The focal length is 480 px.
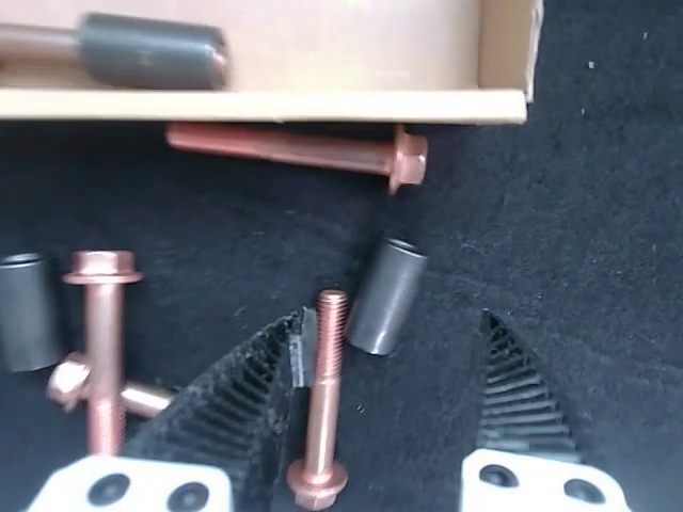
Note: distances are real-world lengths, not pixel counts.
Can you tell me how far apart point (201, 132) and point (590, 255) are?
13.1 centimetres

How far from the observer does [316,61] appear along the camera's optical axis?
0.146 m

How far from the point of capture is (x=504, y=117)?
11.3 centimetres

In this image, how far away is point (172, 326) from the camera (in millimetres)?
169

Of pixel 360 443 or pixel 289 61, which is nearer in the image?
pixel 289 61

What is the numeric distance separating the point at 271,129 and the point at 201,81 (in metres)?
0.023

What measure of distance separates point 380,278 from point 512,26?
0.082 metres

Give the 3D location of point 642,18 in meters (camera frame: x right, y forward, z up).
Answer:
(0.092, 0.145, 0.069)

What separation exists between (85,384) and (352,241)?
0.100m

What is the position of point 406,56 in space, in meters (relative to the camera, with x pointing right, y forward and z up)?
(0.021, 0.145, 0.057)

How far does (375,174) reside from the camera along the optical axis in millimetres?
156

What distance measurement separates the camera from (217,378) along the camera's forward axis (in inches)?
4.00

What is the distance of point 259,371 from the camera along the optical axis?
4.17 inches

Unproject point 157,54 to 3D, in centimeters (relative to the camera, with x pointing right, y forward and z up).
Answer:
(-4.8, 13.0, 5.2)

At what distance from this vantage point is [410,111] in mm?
113

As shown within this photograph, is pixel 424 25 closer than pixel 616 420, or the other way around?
pixel 424 25

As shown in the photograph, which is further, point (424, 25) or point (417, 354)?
point (417, 354)

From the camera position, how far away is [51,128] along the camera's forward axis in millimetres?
152

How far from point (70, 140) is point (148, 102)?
0.053 m

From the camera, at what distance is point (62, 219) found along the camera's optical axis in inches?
6.21

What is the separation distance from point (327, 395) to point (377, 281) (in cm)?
4.4
